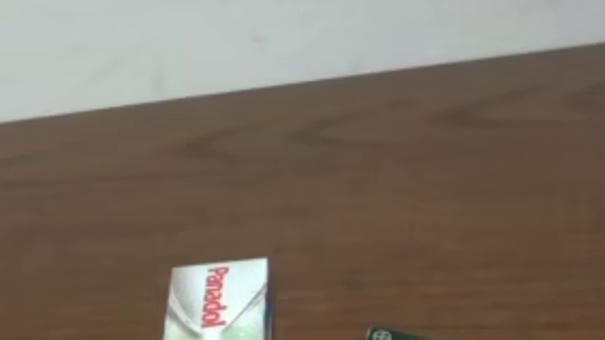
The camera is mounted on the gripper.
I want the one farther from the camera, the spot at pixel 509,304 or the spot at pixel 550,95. The spot at pixel 550,95.
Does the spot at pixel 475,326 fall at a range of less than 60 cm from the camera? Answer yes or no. Yes.
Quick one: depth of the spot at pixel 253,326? 31 cm.
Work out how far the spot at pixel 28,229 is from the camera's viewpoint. 44 cm.
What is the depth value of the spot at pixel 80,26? 57 cm.
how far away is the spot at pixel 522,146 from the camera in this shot 50 cm.
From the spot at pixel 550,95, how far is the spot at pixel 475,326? 27 cm.
